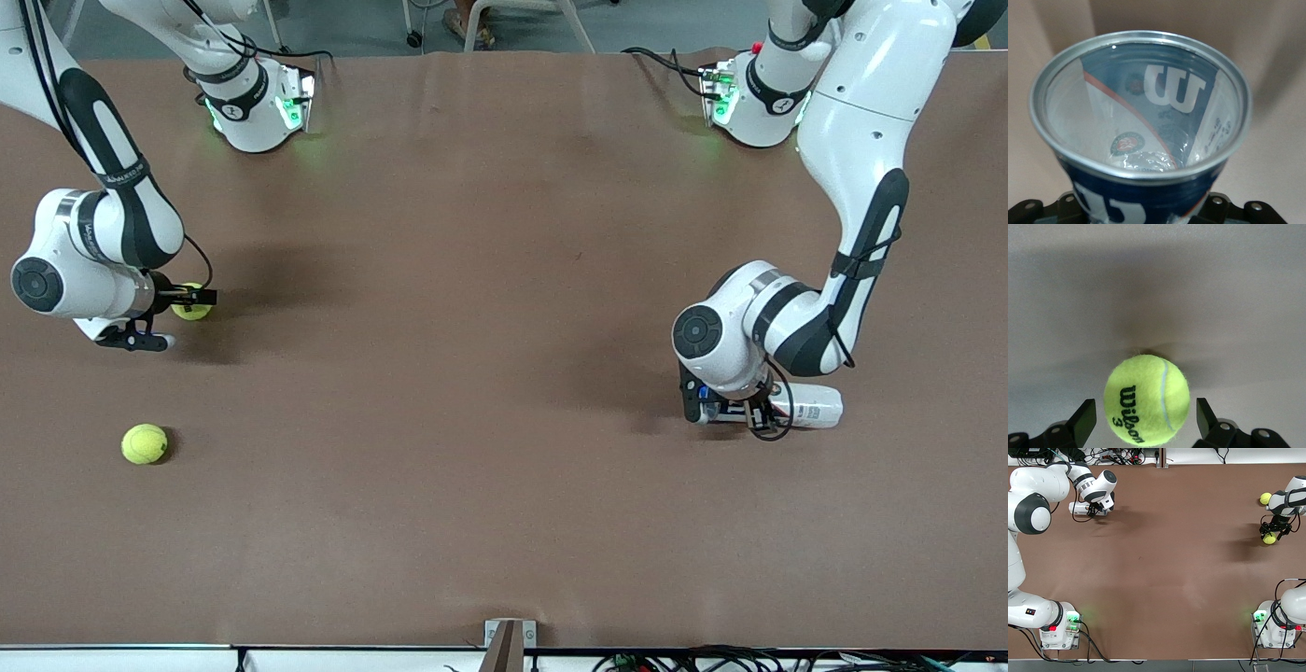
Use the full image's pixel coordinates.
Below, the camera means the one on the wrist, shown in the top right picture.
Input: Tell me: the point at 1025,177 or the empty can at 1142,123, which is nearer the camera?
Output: It's the empty can at 1142,123.
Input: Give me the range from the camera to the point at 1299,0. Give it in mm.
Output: Around 89 millimeters.
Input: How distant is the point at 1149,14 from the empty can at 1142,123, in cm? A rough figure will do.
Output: The distance is about 7 centimeters.
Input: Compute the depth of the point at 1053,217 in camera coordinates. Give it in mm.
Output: It's roughly 104 millimeters from the lens.
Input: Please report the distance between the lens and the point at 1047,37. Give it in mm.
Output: Close to 115 millimeters.
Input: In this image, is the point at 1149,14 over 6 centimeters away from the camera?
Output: yes
